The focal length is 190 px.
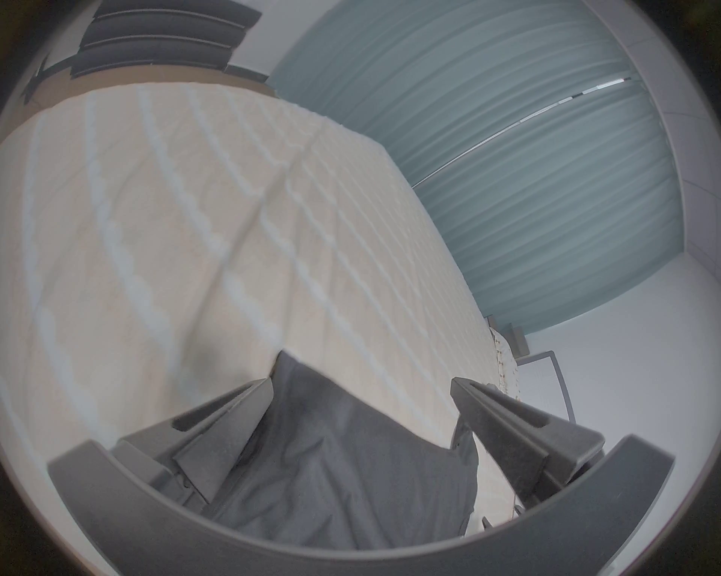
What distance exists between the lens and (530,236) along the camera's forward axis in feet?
3.614

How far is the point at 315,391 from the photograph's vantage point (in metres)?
0.160

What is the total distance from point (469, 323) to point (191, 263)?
929mm

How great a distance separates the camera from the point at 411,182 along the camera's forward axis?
4.069 feet

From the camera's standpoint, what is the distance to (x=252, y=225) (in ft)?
0.615

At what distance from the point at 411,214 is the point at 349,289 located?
1.898 ft

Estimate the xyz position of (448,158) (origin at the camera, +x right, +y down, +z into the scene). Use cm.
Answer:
(59.8, -86.4, 107.2)

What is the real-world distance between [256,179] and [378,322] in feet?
0.852

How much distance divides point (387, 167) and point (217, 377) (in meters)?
0.932

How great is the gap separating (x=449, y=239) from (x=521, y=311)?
0.980 metres

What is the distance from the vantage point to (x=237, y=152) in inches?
7.95

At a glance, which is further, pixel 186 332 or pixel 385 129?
pixel 385 129

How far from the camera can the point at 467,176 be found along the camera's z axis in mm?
1091

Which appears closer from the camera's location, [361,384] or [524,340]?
[361,384]

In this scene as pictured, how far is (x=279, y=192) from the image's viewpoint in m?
0.234

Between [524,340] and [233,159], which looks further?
[524,340]

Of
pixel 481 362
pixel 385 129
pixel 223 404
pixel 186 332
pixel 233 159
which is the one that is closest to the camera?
pixel 223 404

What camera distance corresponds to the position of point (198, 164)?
0.154 metres

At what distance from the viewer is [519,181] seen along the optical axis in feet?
3.158

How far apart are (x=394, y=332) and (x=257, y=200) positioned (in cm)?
27.2

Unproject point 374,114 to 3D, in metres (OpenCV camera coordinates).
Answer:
(0.110, -1.211, 1.069)

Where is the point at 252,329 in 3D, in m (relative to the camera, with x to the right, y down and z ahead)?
(-0.091, 0.035, 0.151)

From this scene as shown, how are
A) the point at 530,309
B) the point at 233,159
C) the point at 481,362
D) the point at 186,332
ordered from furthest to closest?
the point at 530,309 → the point at 481,362 → the point at 233,159 → the point at 186,332
